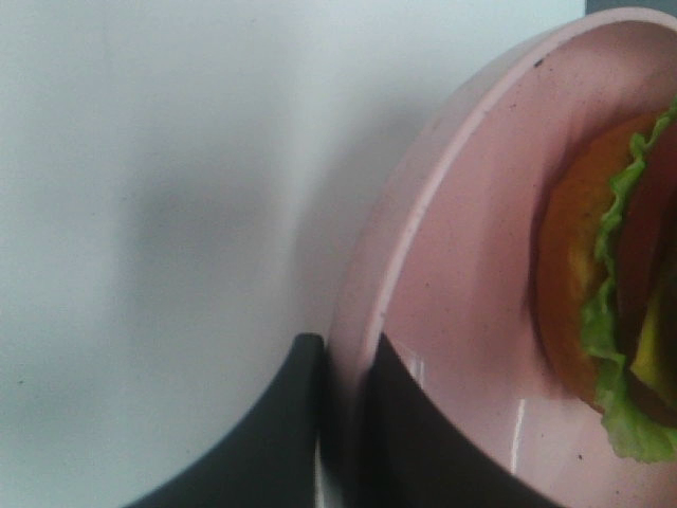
For the spot at column 396, row 191 and the spot at column 39, row 143, whose distance to the camera is larger?
the spot at column 39, row 143

closer to camera: the spot at column 32, row 50 or the spot at column 233, row 49?
the spot at column 32, row 50

Camera-to-spot at column 477, row 238 range?
13.6 centimetres

If I'm looking through this camera, how far away is the spot at column 616, row 283?
12.9 centimetres

Depth to the spot at column 234, row 114, please.
18.4 centimetres

distance the spot at column 39, row 143 and the spot at column 616, row 283
15.7 centimetres

What is the Euclidean distance between the spot at column 477, row 238 and the spot at column 396, row 191?
4.2 centimetres

